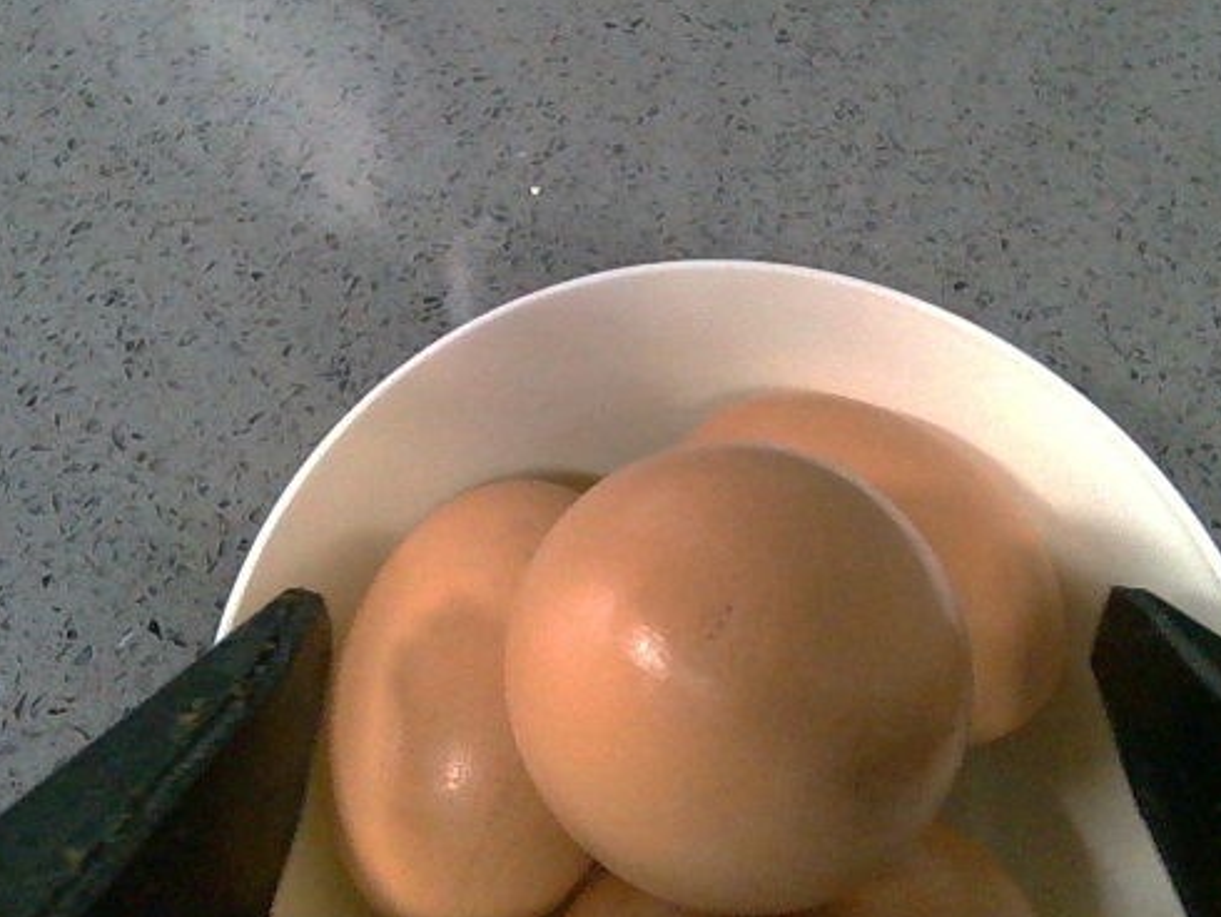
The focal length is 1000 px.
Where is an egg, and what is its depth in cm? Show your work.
Position in the image: (738, 646)
Opposite edges: (737, 447), (737, 913)
Apparent size = 913 - 447 = 466 px
Real size ≈ 3.8 cm
Depth = focal length × real size / apparent size = 1000 × 3.8 / 466 = 8.2 cm
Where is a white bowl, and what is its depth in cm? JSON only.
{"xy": [589, 372], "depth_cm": 13.6}
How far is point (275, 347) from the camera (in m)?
0.189
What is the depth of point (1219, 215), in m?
0.200
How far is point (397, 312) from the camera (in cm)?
19.2
